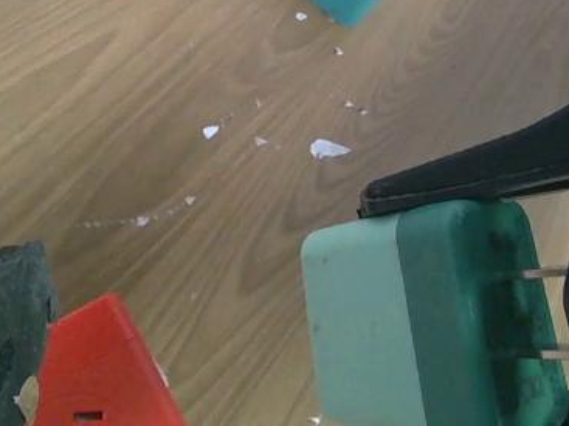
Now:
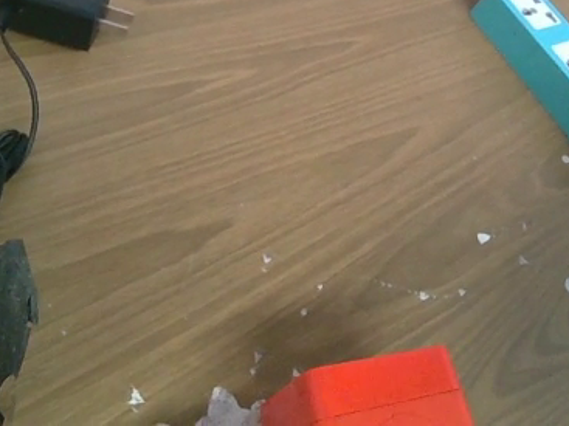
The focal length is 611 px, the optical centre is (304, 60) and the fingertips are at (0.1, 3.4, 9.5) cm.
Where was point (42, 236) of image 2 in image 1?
out of view
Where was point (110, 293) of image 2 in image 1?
out of view
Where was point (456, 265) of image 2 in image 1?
[181, 172]
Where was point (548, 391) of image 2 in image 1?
[301, 267]
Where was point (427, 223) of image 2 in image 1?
[138, 137]
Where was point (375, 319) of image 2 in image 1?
[82, 270]
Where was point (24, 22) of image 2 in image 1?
out of view
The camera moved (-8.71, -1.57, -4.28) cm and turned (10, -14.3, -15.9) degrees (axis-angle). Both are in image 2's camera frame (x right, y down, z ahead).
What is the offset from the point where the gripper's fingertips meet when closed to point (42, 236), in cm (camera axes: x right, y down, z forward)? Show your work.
Same point in image 1: out of view, so can't triangulate
Depth ~ 25.4 cm
Right of the camera = (x - centre x) * depth / focal length = (42 - 304) * 25.4 / 611 = -10.9 cm
Down from the camera = (y - centre y) * depth / focal length = (236 - 60) * 25.4 / 611 = 7.3 cm
From the fingertips = (right, down, depth) - fingertips = (-10.9, 7.3, 25.4) - (0.1, 3.4, 9.5) = (-11.0, 3.9, 15.9) cm
Would closing now pinch that exact spot? no
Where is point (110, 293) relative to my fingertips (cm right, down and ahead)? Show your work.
Same point in image 1: out of view, so can't triangulate
Depth ~ 25.0 cm
Right of the camera = (x - centre x) * depth / focal length = (110 - 304) * 25.0 / 611 = -7.9 cm
Down from the camera = (y - centre y) * depth / focal length = (293 - 60) * 25.0 / 611 = 9.5 cm
From the fingertips = (right, down, depth) - fingertips = (-7.9, 9.5, 25.0) - (0.1, 3.4, 9.5) = (-8.0, 6.1, 15.5) cm
Would closing now pinch that exact spot? no
